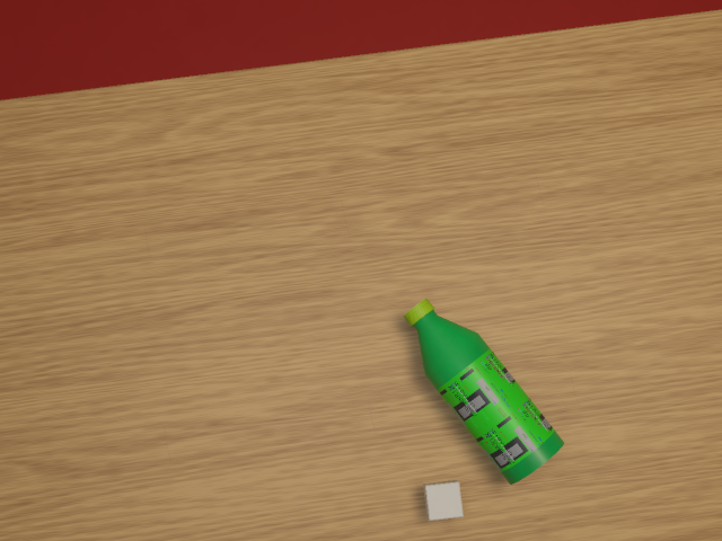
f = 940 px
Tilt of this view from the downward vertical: 10°
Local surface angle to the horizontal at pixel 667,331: 0°
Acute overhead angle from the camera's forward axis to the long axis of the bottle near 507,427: 38°
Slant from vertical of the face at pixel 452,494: 90°
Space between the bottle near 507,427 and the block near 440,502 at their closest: 4 centimeters
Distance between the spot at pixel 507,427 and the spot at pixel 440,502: 10 centimeters
